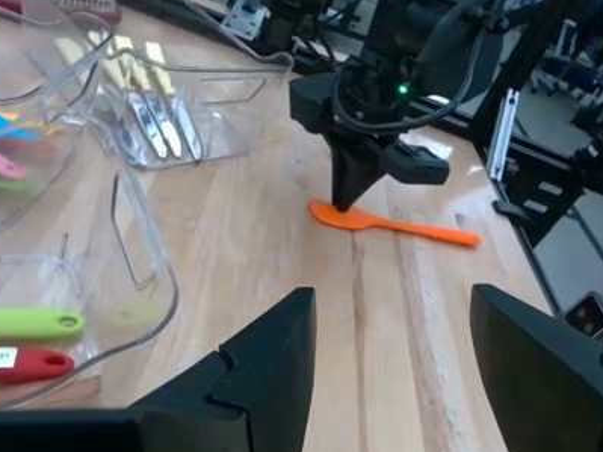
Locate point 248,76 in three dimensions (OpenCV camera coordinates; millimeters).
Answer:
(-69, -200, 657)

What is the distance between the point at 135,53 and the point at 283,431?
1.906 feet

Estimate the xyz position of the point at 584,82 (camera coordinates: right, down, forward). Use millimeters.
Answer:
(2528, -1286, 4124)

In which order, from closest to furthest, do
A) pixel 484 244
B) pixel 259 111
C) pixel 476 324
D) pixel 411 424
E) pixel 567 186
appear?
1. pixel 476 324
2. pixel 411 424
3. pixel 484 244
4. pixel 259 111
5. pixel 567 186

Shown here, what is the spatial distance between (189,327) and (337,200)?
204mm

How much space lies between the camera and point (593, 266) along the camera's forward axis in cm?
228.4

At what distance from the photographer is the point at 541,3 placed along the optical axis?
0.659 metres

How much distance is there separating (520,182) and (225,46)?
527mm

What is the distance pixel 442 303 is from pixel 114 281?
0.900 feet

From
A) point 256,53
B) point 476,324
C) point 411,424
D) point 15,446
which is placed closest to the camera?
point 15,446

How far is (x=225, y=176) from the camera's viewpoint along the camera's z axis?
18.66 inches

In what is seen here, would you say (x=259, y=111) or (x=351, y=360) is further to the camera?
(x=259, y=111)

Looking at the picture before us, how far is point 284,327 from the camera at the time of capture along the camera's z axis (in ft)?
0.275

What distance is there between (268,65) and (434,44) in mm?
415

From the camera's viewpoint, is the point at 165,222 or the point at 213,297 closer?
the point at 213,297

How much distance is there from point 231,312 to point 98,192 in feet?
0.485

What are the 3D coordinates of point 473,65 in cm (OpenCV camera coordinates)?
(13.1, -12.2, 35.8)

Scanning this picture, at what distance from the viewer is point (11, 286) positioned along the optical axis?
31.3 centimetres

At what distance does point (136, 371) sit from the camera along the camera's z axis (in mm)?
299

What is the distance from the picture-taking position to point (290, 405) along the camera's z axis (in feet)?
0.265

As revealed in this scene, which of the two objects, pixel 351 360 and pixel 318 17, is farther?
pixel 318 17

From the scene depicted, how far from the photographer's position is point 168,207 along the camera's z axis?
414 millimetres

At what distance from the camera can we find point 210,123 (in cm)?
53.5
